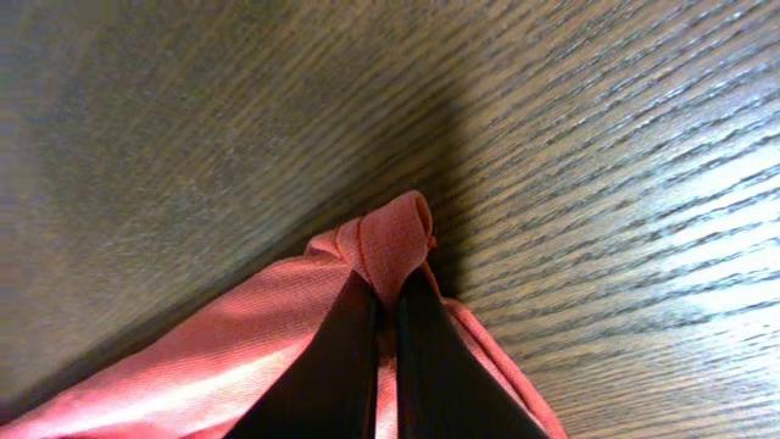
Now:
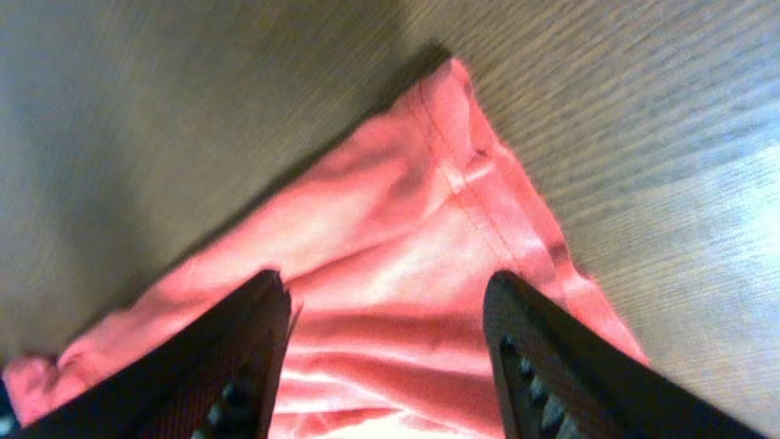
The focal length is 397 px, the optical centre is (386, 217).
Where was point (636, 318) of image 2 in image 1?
out of view
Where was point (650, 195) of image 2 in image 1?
[643, 341]
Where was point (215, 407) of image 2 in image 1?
on the gripper
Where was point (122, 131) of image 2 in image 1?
out of view
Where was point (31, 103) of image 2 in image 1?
out of view
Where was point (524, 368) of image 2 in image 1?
on the gripper
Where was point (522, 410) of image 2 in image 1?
on the gripper
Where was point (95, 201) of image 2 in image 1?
out of view
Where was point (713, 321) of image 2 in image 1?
out of view
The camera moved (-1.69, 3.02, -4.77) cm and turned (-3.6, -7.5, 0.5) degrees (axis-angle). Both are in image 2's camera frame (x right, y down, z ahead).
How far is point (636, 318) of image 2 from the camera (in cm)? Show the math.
Match in image 1: out of view, so can't triangulate
Depth by eye ~ 15.1 cm
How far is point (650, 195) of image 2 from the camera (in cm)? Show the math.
Match in image 1: (643, 341)
Lens distortion: small
With the camera's turn undone = (643, 341) rotated by (3.6, 7.5, -0.5) degrees = (719, 322)
Shift in y = 322 - 195 = 127 px
Pixels from centre = 322 - 217 = 105 px
Depth = (focal length * move down - pixels from centre * move ahead) / shift = (397 * 3.02 - 105 * (-4.77)) / 127 = (1198.94 - (-500.85)) / 127 = 1699.79 / 127 = 13.4 cm
